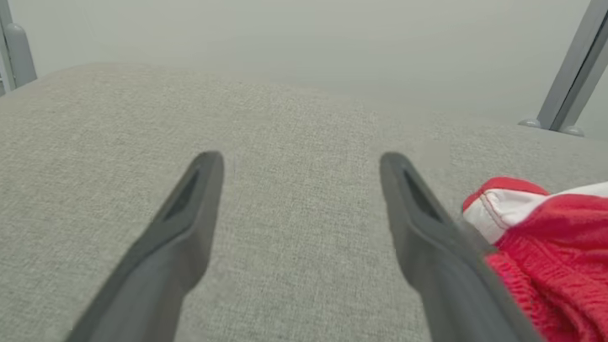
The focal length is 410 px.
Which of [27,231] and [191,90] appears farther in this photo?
[191,90]

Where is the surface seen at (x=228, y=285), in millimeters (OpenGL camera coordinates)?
(-36, -56, -208)

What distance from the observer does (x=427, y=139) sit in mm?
342

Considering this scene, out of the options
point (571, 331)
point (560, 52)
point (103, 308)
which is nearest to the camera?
point (103, 308)

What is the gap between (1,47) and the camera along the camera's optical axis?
859 millimetres

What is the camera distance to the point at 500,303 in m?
0.067

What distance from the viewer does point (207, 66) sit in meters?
0.750

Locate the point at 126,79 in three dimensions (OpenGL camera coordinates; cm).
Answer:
(-17.4, 9.1, -40.4)

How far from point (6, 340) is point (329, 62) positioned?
597 millimetres

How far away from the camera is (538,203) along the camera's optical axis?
205mm

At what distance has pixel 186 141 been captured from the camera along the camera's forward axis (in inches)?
12.10

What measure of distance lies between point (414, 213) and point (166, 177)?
21.6 centimetres

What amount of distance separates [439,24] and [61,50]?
718 millimetres

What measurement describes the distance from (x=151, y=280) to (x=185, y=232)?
1.1 centimetres

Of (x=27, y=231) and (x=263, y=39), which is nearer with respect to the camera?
(x=27, y=231)

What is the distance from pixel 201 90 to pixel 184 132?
3.45 inches

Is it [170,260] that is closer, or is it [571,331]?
[170,260]

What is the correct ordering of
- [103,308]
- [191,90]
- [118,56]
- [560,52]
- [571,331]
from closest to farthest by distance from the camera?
1. [103,308]
2. [571,331]
3. [191,90]
4. [560,52]
5. [118,56]

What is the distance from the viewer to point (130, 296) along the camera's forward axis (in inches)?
2.65

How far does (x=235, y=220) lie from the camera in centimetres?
24.3

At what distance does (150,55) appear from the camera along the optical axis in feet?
2.499

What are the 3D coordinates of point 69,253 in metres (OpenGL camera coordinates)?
(-0.121, -0.042, -0.219)

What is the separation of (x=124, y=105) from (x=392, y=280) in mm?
265
